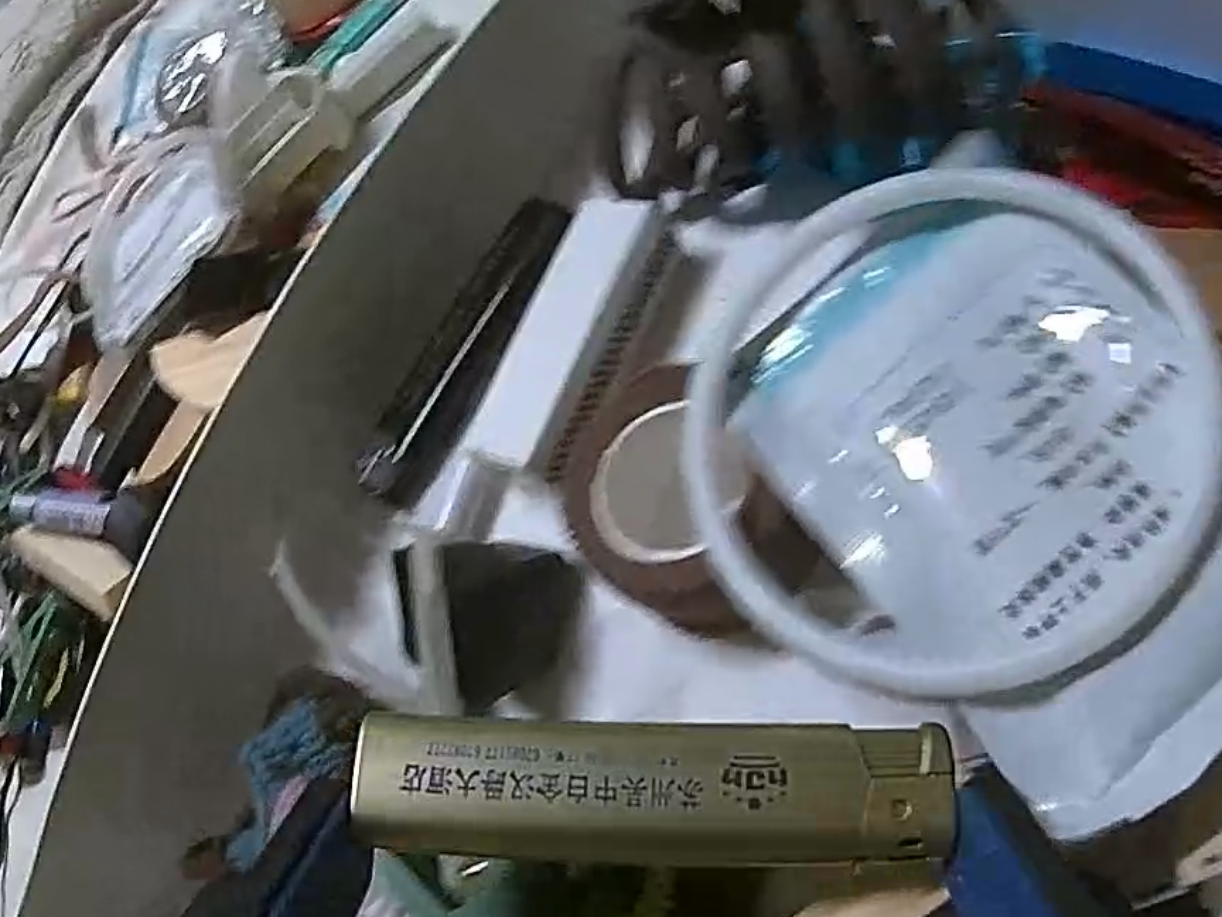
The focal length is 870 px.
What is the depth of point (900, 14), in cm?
13.3
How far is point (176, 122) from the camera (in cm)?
31.4
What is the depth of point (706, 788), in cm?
10.5
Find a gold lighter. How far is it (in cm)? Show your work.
Pixel: (685, 793)
Opposite edges: (651, 863), (654, 724)
Apparent size = √((654 - 651)² + (863 - 724)²) = 139 px
Physical size ≈ 1.8 cm
Depth = focal length × physical size / apparent size = 870 × 1.8 / 139 = 11.3 cm
